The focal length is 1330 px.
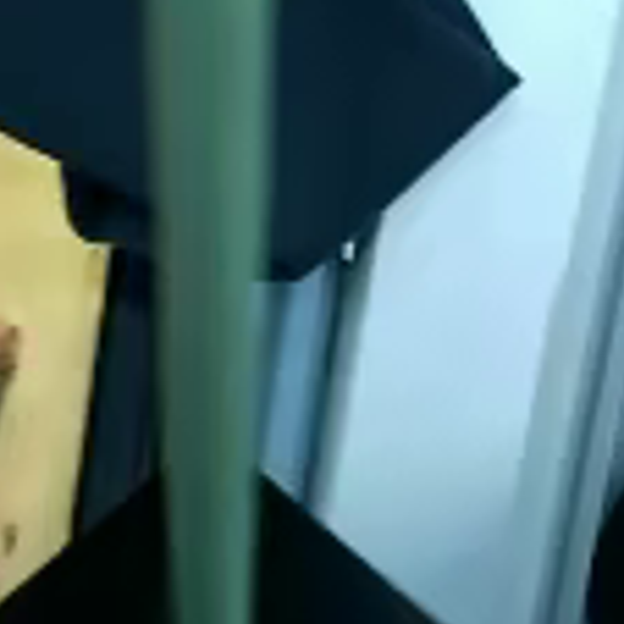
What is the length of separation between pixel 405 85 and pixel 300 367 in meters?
0.084

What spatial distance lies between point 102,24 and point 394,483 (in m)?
0.159

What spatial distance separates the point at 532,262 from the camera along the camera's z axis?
394 millimetres

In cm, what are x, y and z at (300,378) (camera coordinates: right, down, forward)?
(-0.3, 1.9, 37.9)

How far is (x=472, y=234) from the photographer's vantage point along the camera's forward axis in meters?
0.386

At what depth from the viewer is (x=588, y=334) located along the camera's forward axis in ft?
1.321

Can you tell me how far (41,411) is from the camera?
34.8cm

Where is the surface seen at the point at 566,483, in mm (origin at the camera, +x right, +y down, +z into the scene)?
(75, 51, 407)

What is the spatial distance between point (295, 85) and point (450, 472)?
0.417 feet

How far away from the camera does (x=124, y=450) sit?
1.176ft

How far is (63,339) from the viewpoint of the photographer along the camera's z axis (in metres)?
0.347

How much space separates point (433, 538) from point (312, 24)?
158 millimetres

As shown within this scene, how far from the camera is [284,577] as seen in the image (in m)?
0.085

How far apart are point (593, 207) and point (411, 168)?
6.6 cm

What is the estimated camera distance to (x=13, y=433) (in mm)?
347

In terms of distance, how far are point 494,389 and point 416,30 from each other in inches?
4.36

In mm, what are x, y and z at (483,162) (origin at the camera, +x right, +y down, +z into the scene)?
(48, -42, 383)

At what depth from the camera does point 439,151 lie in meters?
0.362
